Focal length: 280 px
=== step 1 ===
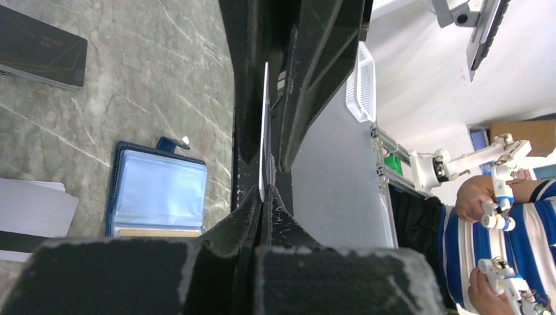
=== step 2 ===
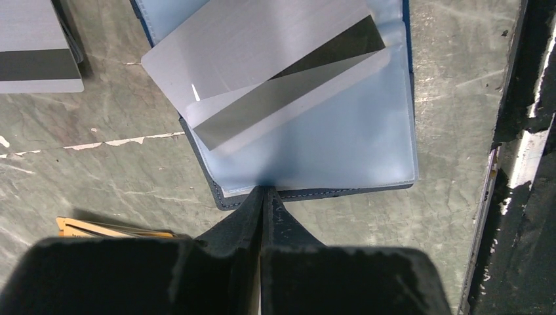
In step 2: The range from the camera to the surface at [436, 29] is eleven centimetres.
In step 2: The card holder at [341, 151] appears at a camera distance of thirteen centimetres.
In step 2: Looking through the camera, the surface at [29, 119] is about fifteen centimetres away.
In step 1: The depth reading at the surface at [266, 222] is nine centimetres.
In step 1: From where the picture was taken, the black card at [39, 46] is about twenty-four centimetres away.
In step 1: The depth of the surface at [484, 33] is fifty-four centimetres.
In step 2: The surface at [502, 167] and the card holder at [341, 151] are eight centimetres apart.
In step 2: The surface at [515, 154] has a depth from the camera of thirteen centimetres.
